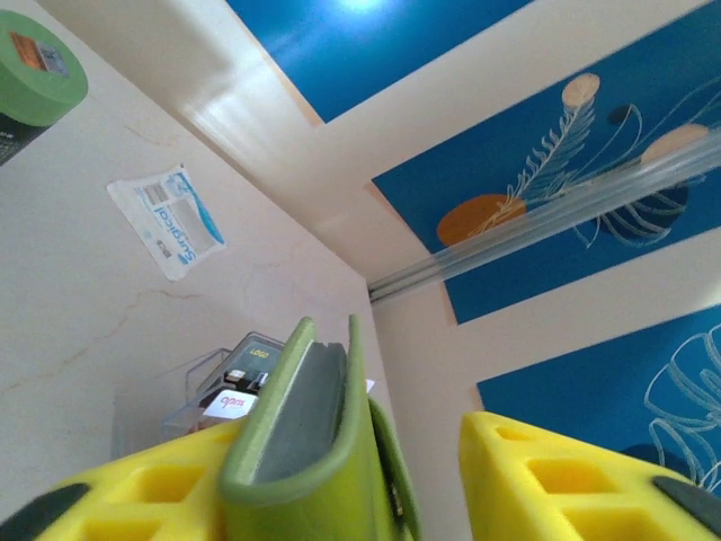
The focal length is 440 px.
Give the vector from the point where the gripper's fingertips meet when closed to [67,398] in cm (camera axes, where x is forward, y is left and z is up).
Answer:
(17.9, 18.5, -4.5)

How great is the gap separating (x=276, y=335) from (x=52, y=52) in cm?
34.3

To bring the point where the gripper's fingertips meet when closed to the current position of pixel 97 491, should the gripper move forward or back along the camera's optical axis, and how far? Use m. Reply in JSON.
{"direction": "back", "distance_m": 0.032}

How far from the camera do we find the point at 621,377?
659 mm

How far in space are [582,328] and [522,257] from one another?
167 millimetres

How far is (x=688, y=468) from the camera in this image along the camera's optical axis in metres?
0.578

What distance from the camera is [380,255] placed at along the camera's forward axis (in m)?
0.828

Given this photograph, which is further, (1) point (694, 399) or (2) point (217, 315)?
(1) point (694, 399)

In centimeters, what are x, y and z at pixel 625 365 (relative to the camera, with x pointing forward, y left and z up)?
(66.2, -39.9, -14.4)

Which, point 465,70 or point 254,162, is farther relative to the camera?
point 254,162

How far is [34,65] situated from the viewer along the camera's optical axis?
0.718ft

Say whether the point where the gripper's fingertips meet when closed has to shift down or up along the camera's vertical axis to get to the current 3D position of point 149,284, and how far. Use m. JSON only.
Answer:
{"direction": "up", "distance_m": 0.023}

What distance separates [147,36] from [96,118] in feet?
0.382

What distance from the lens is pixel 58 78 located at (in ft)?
0.753

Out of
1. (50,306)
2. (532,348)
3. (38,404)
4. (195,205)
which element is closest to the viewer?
(38,404)

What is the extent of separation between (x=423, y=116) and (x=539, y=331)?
408 millimetres

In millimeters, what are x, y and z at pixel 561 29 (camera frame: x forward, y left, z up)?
(519, -237, 284)

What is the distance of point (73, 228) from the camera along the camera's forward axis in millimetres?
326

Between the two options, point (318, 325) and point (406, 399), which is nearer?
point (318, 325)

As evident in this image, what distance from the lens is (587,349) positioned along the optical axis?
69.7cm

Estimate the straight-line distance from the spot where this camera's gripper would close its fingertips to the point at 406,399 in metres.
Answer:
0.737

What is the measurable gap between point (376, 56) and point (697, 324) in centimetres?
59.0

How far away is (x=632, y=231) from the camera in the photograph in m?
0.739

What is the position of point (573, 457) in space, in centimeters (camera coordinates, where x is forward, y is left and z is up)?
(7.0, -3.4, -3.0)

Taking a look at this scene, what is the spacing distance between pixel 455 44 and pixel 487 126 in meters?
0.142

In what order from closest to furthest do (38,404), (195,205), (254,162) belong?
(38,404) → (195,205) → (254,162)

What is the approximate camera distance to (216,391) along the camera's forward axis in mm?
266
